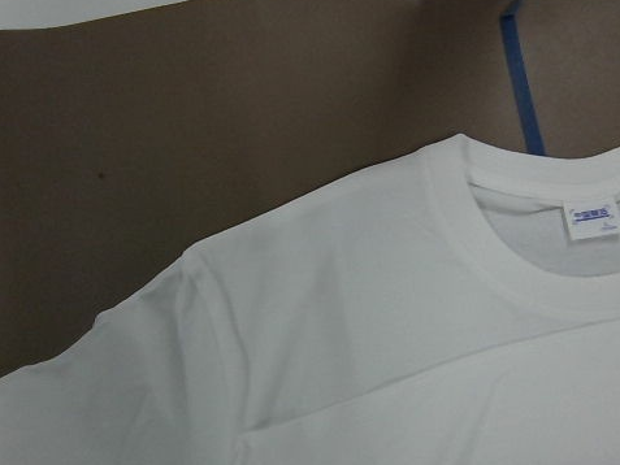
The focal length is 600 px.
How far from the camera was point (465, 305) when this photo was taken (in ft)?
1.15

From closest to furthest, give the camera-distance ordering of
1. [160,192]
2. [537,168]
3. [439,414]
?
[439,414] < [537,168] < [160,192]

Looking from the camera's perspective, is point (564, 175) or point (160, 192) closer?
point (564, 175)

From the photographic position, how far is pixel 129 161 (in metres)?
0.39

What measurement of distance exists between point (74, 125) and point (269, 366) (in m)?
0.21

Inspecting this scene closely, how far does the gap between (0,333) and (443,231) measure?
280 mm

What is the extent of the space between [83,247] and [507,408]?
0.898ft

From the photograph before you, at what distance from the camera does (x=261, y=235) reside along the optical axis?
1.223 ft

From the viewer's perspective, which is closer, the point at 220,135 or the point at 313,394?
the point at 313,394

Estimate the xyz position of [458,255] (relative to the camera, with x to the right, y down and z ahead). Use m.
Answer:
(0.089, 0.014, 0.356)

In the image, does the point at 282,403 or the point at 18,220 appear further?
the point at 18,220

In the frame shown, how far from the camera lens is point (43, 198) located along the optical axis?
395 millimetres

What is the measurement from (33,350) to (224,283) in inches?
4.89

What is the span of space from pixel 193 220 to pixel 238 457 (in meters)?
0.14

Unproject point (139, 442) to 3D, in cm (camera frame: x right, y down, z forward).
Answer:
(-9.9, 12.3, 35.6)

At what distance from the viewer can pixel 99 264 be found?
38.2 centimetres

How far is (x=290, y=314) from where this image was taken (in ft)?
1.18

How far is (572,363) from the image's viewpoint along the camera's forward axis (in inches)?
13.24

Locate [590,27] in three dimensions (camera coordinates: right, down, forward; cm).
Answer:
(18.0, -13.1, 37.7)

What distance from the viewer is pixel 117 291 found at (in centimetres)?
37.7

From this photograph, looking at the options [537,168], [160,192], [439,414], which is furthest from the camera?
[160,192]

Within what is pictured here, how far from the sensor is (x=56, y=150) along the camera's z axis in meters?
0.40

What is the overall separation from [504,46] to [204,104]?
0.650ft
